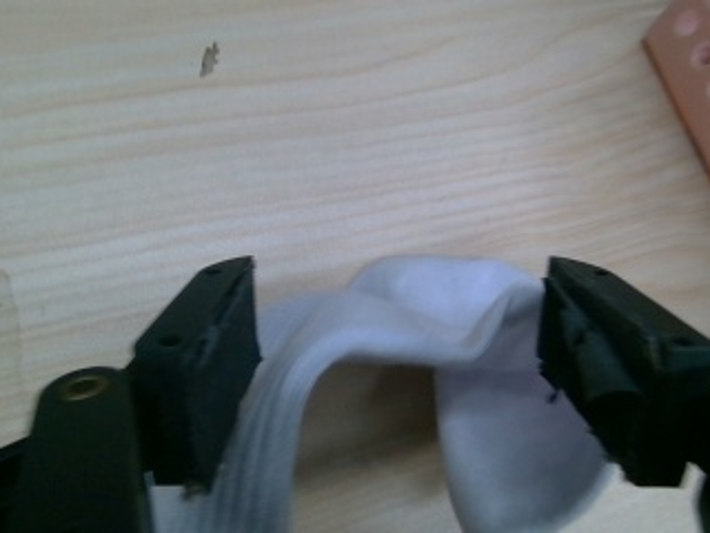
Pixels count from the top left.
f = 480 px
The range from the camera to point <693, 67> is 0.19 m.
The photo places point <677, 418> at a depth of 0.07 m.
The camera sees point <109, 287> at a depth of 0.16 m.
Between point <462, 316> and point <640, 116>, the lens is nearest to point <462, 316>.
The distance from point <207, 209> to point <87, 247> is 0.04 m.
